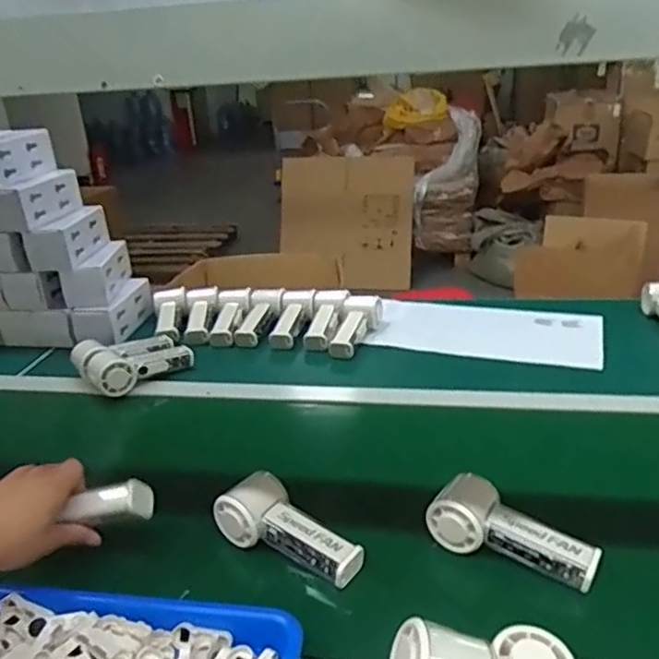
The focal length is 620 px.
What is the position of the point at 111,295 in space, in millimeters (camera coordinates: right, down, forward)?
(-385, -59, 1100)

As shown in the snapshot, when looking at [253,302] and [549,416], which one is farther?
[253,302]

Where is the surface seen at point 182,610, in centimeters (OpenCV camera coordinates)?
(-12.6, 24.0, 53.3)

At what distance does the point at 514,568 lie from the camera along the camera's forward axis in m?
0.61

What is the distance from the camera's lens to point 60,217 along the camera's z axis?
109.4 centimetres

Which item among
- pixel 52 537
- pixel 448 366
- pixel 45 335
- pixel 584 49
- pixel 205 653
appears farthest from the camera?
pixel 45 335

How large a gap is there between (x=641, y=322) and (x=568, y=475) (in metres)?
0.34

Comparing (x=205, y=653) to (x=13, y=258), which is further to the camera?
(x=13, y=258)

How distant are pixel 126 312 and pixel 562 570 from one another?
2.705 feet

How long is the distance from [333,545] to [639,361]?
0.59 meters

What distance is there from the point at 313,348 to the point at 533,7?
0.77 meters

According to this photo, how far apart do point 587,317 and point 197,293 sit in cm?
69.3

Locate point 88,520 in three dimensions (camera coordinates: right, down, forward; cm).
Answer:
(-23.2, 18.3, 60.0)

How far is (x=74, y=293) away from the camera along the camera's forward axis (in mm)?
1082

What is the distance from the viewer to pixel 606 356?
94.2 cm

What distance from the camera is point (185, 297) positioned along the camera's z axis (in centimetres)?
115.3

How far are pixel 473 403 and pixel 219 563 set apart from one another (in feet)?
1.37

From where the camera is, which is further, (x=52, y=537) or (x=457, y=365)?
(x=457, y=365)

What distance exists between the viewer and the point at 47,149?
3.669 feet

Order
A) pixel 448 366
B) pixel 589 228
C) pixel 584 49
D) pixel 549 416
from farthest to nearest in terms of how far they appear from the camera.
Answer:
pixel 589 228 → pixel 448 366 → pixel 549 416 → pixel 584 49

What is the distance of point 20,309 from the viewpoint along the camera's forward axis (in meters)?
1.08

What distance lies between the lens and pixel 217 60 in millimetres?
352

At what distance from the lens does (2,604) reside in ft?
1.77
